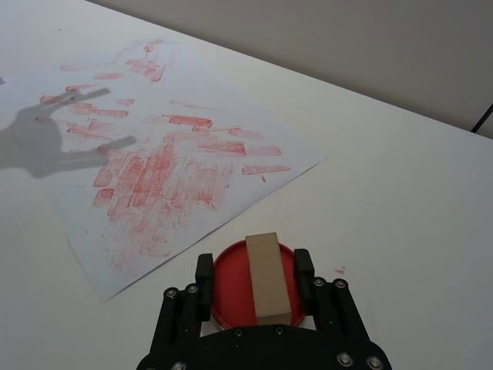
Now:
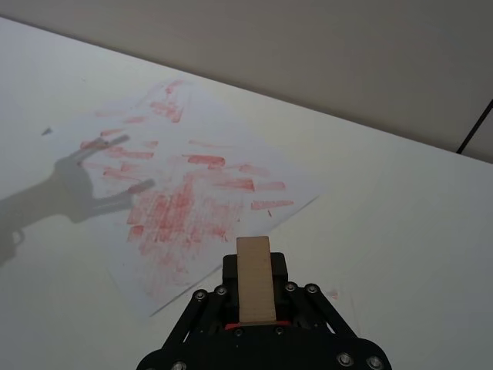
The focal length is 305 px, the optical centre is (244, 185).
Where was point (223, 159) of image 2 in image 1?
[209, 121]
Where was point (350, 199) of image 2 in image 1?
[354, 167]
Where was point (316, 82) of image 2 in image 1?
[315, 45]
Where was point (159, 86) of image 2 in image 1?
[138, 44]
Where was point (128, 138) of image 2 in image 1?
[98, 94]
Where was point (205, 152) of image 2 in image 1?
[189, 112]
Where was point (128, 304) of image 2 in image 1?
[90, 279]
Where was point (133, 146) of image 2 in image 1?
[105, 103]
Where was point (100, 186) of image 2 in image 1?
[62, 144]
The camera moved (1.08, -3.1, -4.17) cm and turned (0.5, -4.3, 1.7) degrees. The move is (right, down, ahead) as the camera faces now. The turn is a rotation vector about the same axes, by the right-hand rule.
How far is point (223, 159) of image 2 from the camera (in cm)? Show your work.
Same point in image 1: (209, 121)
Lens distortion: small
Corrected for the turn = (209, 121) rotated by (-0.5, 4.3, -1.7) degrees = (230, 125)
Shift in y = 125 - 159 = -34 px
Pixels from centre = 125 - 185 = -60 px
Depth = (focal length * move down - pixels from centre * move ahead) / shift = (305 * (-3.1) - (-60) * (-4.17)) / (-34) = (-945.5 - 250.2) / (-34) = -1195.7 / (-34) = 35.2 cm
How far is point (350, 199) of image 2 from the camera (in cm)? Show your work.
Same point in image 1: (354, 167)
Lens distortion: small
Corrected for the turn = (354, 167) rotated by (-0.5, 4.3, -1.7) degrees = (380, 165)
Shift in y = 165 - 199 = -34 px
Pixels from centre = 165 - 185 = -20 px
Depth = (focal length * move down - pixels from centre * move ahead) / shift = (305 * (-3.1) - (-20) * (-4.17)) / (-34) = (-945.5 - 83.4) / (-34) = -1028.9 / (-34) = 30.3 cm
